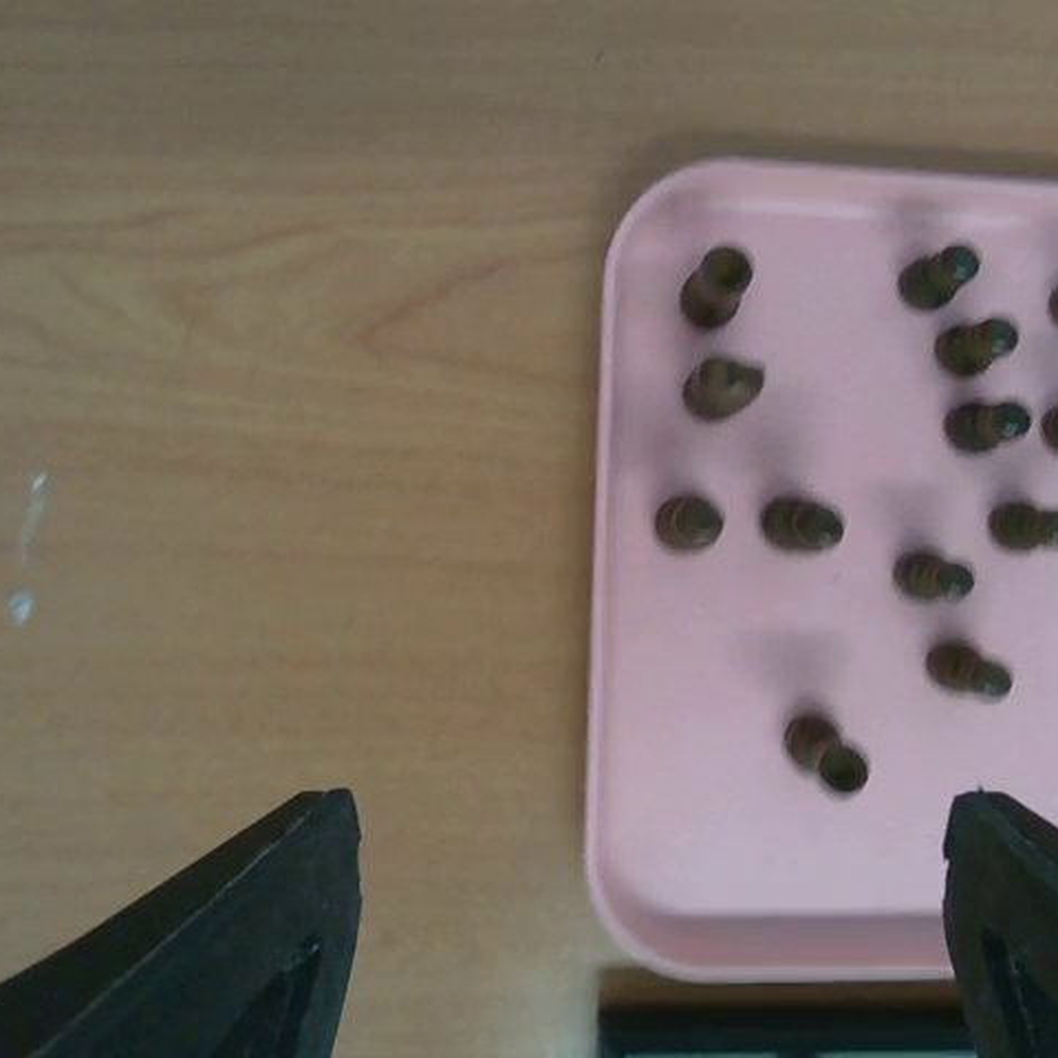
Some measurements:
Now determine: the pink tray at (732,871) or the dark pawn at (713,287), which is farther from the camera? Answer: the pink tray
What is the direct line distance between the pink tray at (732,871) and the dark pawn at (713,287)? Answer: 158 mm
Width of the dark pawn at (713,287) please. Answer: 13 mm
